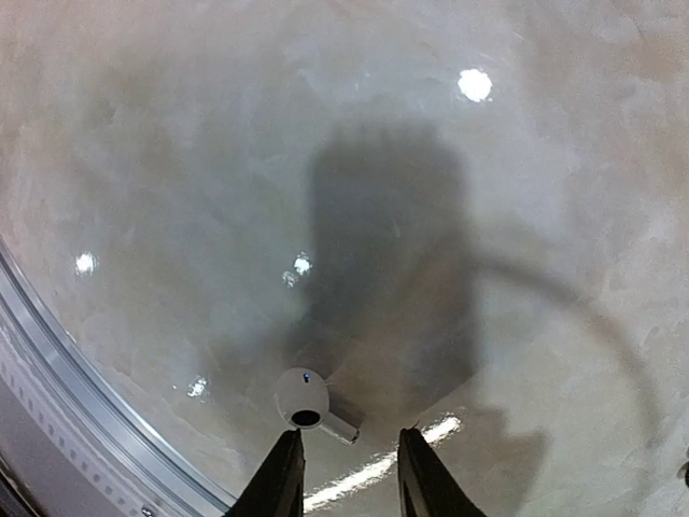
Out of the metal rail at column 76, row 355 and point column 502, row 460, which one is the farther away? the metal rail at column 76, row 355
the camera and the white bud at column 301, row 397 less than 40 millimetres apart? no
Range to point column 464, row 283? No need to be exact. 87 millimetres
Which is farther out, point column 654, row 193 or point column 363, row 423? point column 363, row 423
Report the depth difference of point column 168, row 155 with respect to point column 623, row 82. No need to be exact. 32 millimetres
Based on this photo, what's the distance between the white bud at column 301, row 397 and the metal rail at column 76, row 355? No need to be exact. 121 millimetres
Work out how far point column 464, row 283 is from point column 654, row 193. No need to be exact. 56 millimetres
